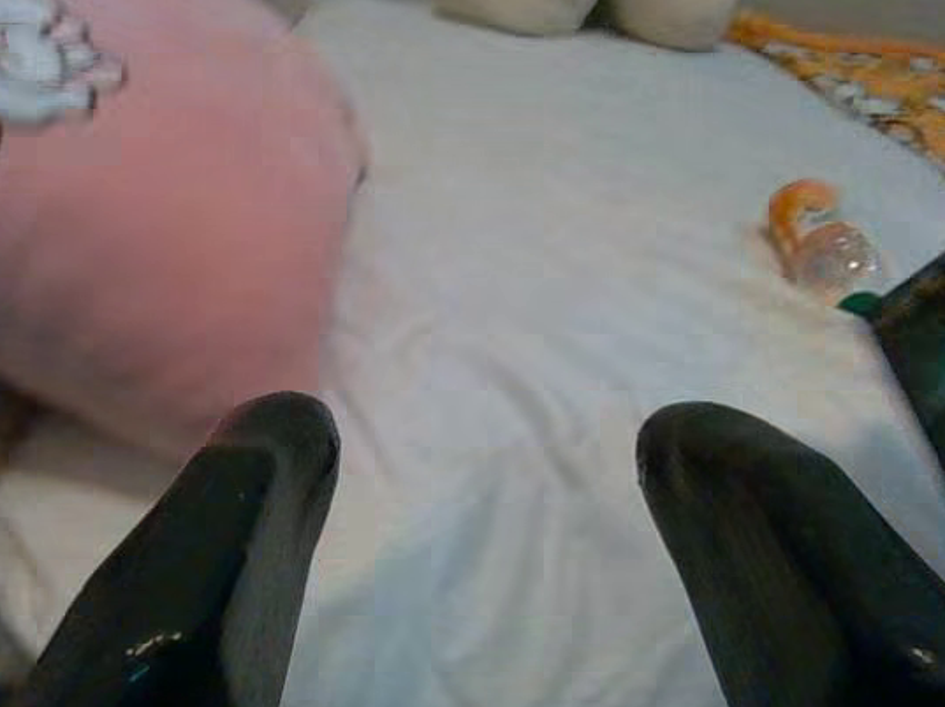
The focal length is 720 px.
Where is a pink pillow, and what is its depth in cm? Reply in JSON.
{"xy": [117, 159], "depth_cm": 27.8}
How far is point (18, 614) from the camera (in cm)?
27.9
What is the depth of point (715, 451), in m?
0.087
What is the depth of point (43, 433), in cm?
32.9
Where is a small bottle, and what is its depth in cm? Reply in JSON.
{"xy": [827, 255], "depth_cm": 57.6}
